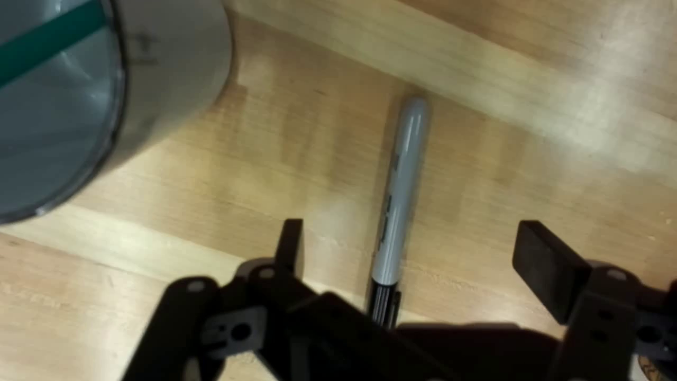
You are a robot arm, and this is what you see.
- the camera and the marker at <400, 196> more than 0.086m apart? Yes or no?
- yes
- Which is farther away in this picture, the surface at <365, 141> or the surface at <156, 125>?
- the surface at <365, 141>
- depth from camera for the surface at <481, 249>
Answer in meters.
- 0.190m
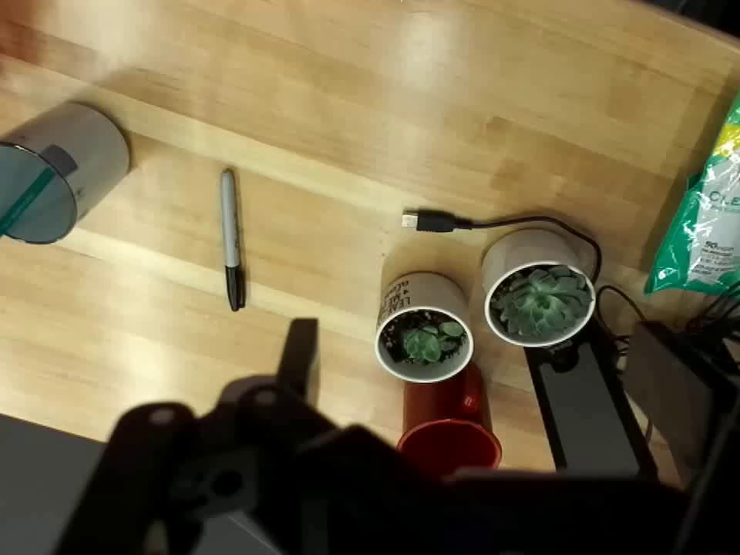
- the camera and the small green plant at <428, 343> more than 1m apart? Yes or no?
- no
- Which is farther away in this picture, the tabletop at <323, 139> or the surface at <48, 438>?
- the surface at <48, 438>
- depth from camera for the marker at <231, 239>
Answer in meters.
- 0.470m
